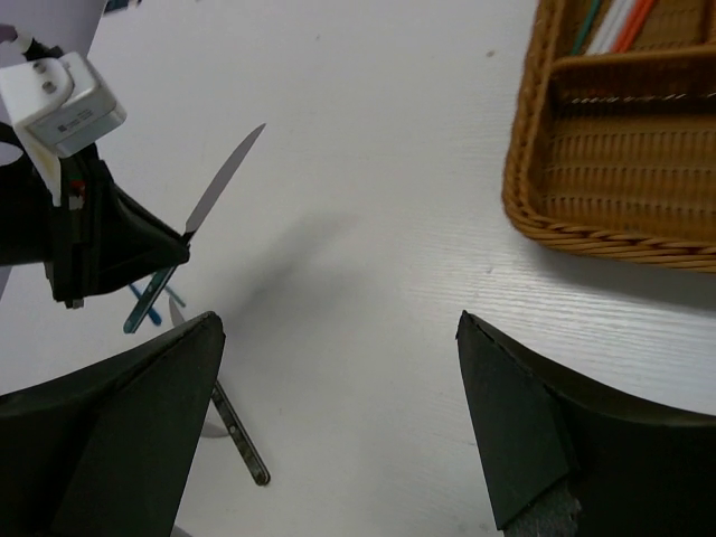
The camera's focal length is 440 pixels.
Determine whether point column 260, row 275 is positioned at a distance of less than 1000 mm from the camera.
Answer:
Yep.
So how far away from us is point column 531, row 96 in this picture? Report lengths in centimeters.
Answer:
29.4 cm.
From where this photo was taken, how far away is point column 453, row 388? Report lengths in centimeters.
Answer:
32.7 cm.
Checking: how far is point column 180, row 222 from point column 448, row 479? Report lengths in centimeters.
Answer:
40.6 cm.
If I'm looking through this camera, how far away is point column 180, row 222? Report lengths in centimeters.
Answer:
52.2 cm.
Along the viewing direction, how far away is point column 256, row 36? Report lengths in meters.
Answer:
0.544 m.
